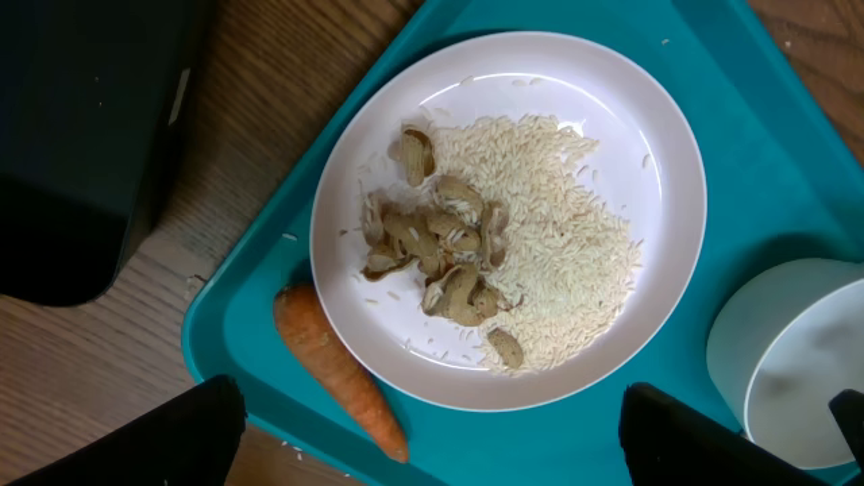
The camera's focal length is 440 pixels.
If you guide a person sharing the camera's view toward the white plate at (x=598, y=92) by clock directions, with 12 straight ahead, is it closer to 3 o'clock or 9 o'clock?
=> 3 o'clock
Scanning the photo from its left edge to its right, does the centre come before or after the white plate at (x=598, y=92)?
=> before
Would a sideways shift to the camera's left take the gripper away from or toward the orange carrot?
=> toward
